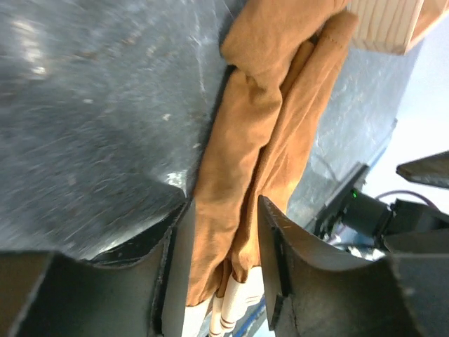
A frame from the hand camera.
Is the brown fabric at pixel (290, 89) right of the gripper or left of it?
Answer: I'd say right.
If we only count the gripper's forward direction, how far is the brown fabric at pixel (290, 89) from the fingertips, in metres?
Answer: About 0.052m along the axis.
